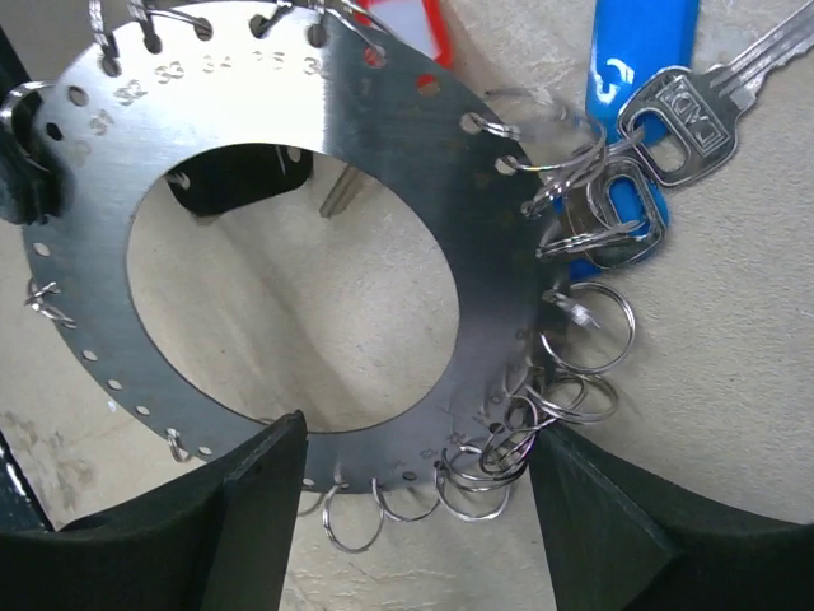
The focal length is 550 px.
Prompt: Which side, right or left, should the arm veer to avoid clipping the silver key near (700, 103)?
a) right
b) left
Response: b

Prompt: The blue-headed key near (623, 204) lands on which side, left or right, if the image is flipped top-to-bottom?
a) right
b) left
Response: a

Prompt: Suppose the photo fades out column by column, beginning on the right. Is the silver key near (700, 103) gone before the middle of the picture?
a) yes
b) no
Response: a

